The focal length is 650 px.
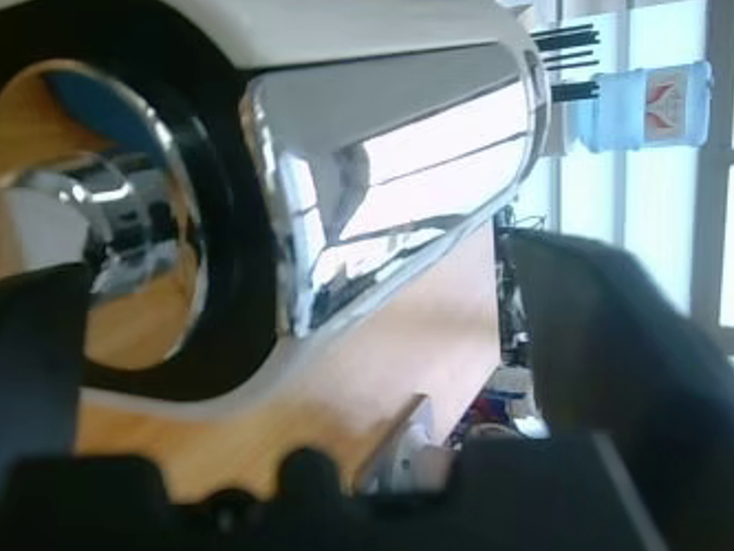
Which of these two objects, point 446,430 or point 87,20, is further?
point 446,430

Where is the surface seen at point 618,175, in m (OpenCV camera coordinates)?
(0.869, -0.348, 2.436)

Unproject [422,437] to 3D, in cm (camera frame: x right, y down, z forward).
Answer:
(6.1, 18.3, 74.4)

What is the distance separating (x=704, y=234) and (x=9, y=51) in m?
2.56

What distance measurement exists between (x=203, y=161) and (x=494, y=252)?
965 mm

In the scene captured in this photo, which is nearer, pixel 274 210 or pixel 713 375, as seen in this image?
pixel 713 375

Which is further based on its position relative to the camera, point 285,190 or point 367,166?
point 367,166

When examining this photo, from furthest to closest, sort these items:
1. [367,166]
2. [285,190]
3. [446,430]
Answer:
[446,430]
[367,166]
[285,190]

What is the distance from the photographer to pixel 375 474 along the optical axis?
0.65 metres

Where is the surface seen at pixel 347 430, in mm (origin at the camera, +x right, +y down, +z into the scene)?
(-19, 148, 618)

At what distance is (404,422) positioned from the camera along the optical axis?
2.386 feet

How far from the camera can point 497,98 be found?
21.0 cm

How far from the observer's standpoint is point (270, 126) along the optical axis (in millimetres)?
116

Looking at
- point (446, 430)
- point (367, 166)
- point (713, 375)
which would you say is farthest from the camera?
point (446, 430)

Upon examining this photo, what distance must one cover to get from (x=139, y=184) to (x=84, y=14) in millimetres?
40

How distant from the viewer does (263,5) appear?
12.5 cm

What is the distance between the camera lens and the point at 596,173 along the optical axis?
245.7 centimetres

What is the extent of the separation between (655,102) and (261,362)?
2.24m

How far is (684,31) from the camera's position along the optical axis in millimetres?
2237

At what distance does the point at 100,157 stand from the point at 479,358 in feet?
3.03

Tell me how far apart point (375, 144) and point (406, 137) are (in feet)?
0.05

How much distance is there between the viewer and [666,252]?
245.3 cm

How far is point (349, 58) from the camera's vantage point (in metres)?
0.14
